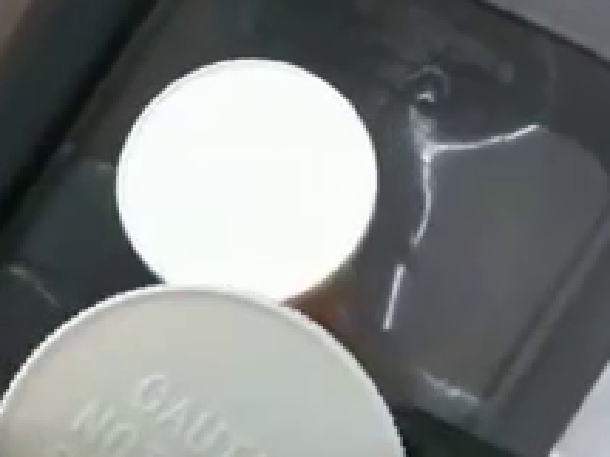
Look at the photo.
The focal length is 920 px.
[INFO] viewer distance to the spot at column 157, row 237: 15.8 cm
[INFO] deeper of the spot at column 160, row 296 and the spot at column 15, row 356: The spot at column 15, row 356
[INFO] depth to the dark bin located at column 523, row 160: 23.2 cm
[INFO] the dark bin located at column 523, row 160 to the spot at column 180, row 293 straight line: 14.8 cm
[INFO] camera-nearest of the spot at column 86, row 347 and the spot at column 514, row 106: The spot at column 86, row 347
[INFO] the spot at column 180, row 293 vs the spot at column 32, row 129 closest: The spot at column 180, row 293
